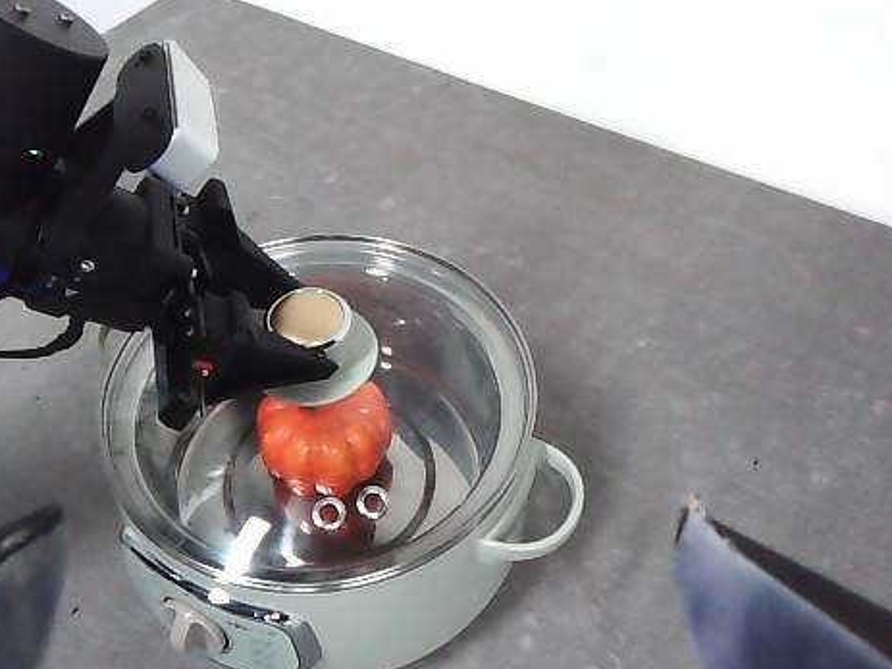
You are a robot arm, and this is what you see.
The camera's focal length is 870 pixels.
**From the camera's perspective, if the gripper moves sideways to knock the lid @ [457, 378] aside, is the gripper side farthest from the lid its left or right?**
left

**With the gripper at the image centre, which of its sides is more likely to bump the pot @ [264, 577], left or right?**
left

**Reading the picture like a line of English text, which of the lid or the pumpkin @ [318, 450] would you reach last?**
the lid

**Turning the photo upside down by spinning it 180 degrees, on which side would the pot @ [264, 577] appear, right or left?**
right

